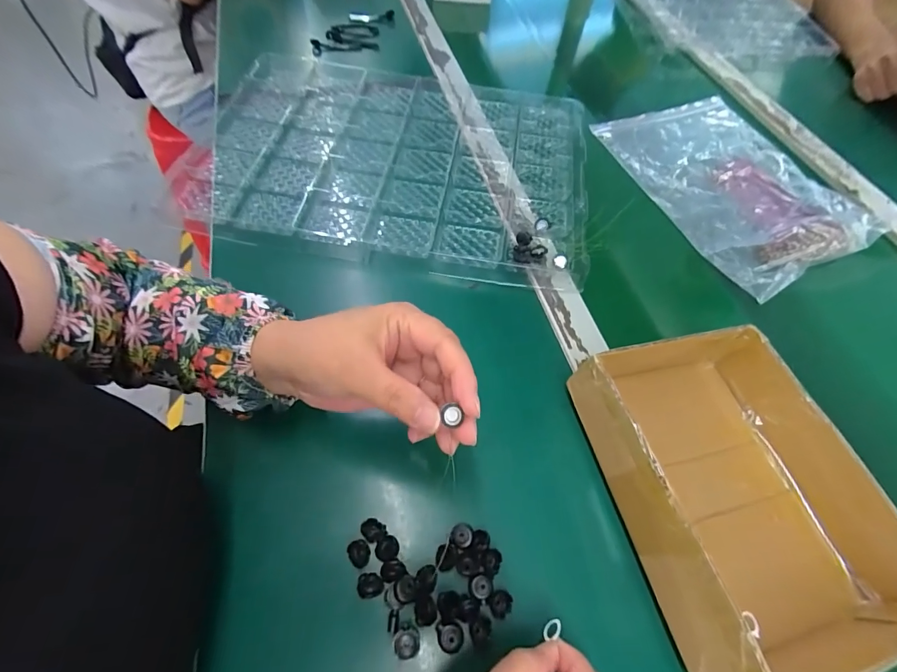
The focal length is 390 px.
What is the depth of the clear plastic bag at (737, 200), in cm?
48.3
